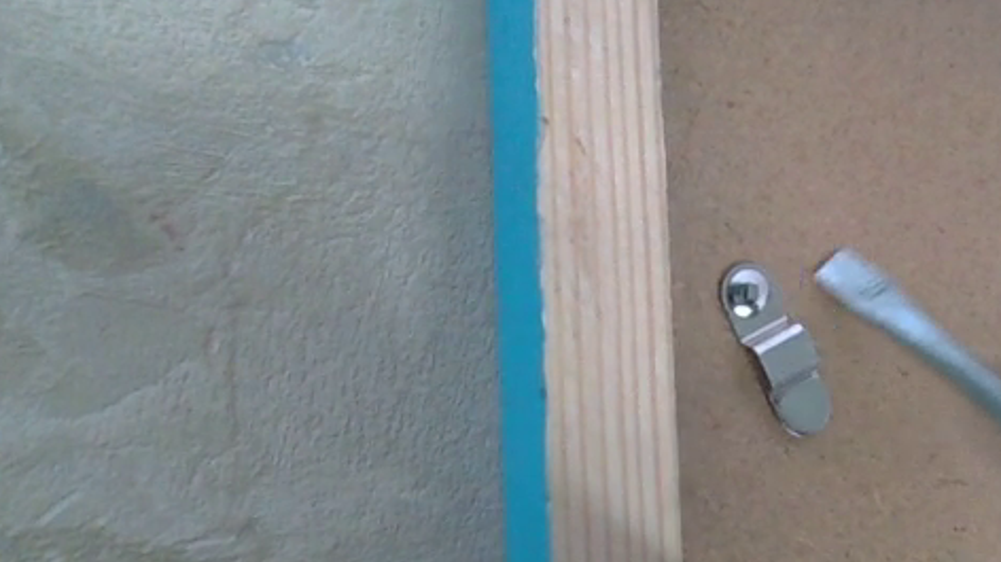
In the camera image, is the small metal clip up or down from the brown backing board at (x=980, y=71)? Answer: Down.
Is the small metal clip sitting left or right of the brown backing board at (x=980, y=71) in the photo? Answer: Left.
